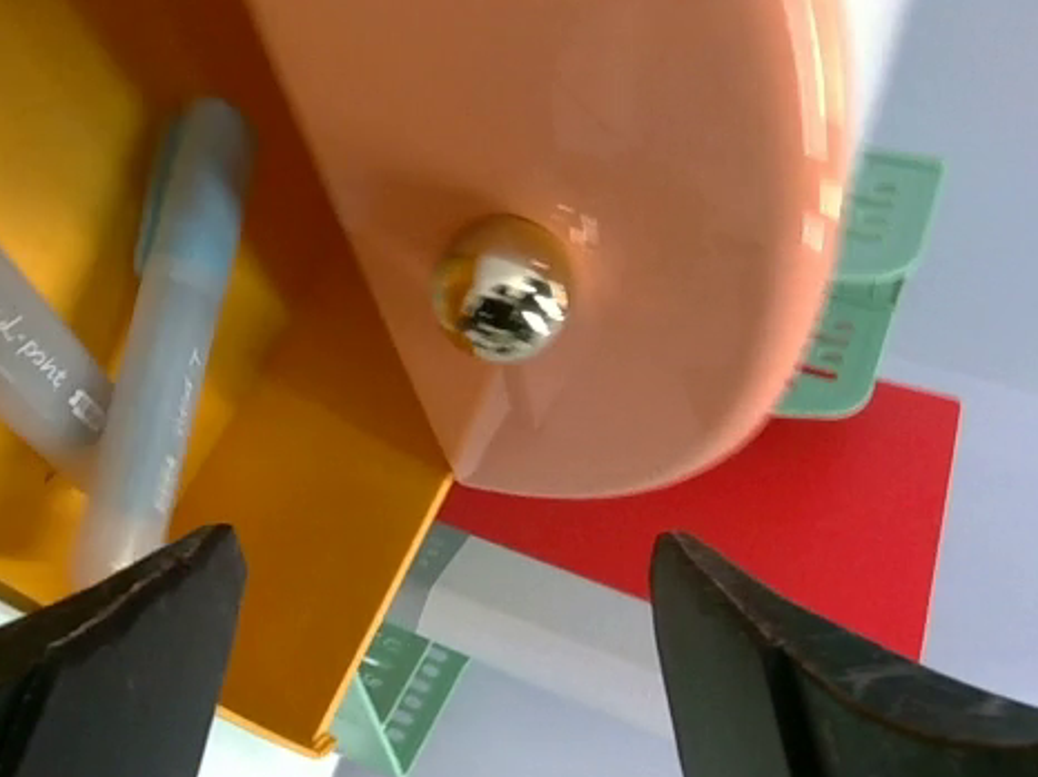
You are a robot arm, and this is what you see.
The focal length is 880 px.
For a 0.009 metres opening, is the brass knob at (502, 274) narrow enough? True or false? False.
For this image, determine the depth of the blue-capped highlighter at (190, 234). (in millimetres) Somewhere near 196 millimetres.
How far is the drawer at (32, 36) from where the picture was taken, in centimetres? Around 16.7 centimetres.
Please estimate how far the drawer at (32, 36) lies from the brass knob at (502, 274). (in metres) 0.110 metres or so.
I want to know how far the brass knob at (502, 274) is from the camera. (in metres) 0.132 metres, roughly.
